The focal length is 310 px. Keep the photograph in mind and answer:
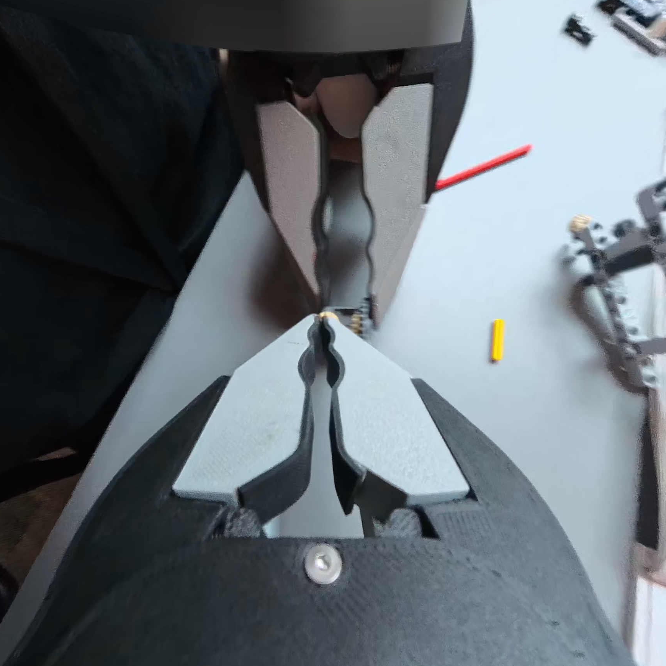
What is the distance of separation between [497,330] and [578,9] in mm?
242

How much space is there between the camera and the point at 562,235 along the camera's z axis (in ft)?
0.623

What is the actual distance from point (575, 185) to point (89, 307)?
0.941ft

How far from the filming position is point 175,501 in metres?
0.060

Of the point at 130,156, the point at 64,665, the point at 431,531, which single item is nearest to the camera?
the point at 64,665

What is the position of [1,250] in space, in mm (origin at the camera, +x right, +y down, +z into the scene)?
(-131, -32, 120)

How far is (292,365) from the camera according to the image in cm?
10.0

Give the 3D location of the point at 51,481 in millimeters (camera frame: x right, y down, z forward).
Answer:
(-392, 209, 408)

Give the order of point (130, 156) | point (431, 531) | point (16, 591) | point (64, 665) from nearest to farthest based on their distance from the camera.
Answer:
point (64, 665)
point (431, 531)
point (130, 156)
point (16, 591)

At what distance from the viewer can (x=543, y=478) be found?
154 millimetres

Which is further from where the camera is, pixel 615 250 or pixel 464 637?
pixel 615 250

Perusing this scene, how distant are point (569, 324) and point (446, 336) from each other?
6.4cm

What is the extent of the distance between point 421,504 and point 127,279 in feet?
0.613

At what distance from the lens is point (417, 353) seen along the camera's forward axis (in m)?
0.179

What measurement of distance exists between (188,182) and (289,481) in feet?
0.688

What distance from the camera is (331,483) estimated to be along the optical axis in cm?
16.3

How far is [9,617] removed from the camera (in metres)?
0.158

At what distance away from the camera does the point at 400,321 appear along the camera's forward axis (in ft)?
0.609

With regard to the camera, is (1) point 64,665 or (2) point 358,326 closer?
(1) point 64,665

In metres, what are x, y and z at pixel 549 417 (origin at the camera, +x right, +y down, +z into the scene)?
(0.111, 0.045, 0.162)

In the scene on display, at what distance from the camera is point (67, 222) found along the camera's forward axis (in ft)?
0.445

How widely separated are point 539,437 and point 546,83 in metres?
0.227

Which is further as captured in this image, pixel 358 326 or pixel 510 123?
pixel 510 123
